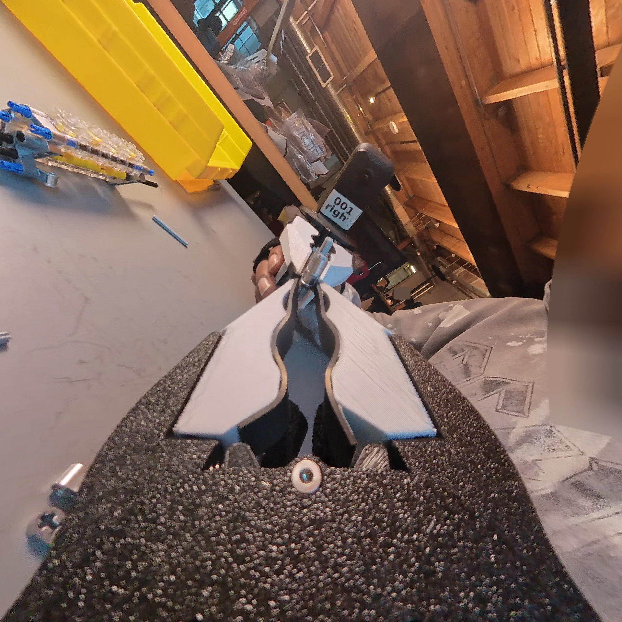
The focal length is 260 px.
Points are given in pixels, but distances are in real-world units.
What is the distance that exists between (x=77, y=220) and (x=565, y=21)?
3.372 meters

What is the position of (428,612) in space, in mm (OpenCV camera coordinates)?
(17, 43, 37)

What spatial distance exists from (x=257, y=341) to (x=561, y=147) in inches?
180.96

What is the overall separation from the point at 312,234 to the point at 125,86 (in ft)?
0.993

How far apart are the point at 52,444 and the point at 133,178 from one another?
0.725ft

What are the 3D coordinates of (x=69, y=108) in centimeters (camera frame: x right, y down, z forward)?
(-24.0, -20.1, 25.9)

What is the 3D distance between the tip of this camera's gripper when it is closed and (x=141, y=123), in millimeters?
346

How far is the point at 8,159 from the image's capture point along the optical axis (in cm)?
16.1

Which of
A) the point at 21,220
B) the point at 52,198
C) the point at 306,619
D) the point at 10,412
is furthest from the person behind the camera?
the point at 52,198

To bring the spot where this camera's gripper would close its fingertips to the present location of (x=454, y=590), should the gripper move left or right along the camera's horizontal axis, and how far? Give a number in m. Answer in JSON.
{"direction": "right", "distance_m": 0.021}

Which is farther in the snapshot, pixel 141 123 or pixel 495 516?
pixel 141 123

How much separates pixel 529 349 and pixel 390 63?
469.9cm

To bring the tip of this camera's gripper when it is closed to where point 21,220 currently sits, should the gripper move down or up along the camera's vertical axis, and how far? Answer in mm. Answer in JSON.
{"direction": "up", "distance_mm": 37}

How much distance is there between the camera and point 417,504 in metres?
0.048

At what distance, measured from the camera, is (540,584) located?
0.041 meters

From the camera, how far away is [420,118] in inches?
146.20

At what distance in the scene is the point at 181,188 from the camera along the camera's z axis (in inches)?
14.58

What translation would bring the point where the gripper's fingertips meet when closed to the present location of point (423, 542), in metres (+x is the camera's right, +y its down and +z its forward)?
(0.019, 0.053, -0.109)

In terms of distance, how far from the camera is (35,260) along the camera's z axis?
0.143 meters

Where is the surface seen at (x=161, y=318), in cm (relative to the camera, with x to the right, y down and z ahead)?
(-10.9, 0.6, 19.1)

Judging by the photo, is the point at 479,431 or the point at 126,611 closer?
the point at 126,611

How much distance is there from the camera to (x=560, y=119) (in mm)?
2860

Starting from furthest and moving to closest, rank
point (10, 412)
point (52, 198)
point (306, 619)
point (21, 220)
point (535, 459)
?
1. point (535, 459)
2. point (52, 198)
3. point (21, 220)
4. point (10, 412)
5. point (306, 619)

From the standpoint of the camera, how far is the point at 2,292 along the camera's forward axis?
121mm

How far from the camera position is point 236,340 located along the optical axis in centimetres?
9.2

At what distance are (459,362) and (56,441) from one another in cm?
38.0

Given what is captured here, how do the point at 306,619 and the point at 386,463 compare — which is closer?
the point at 306,619
